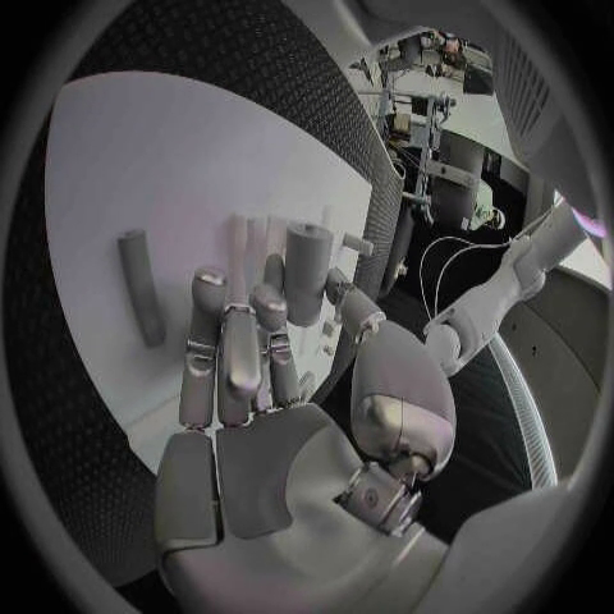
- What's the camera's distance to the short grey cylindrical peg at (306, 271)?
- 11.2 cm from the camera.
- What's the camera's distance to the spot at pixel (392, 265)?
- 130.0 cm from the camera.
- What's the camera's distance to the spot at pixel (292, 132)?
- 11.5 cm from the camera.
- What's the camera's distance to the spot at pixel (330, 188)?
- 18.1 cm from the camera.
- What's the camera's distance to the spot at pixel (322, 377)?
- 41.3 cm from the camera.
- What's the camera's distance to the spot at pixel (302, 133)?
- 12.3 cm from the camera.
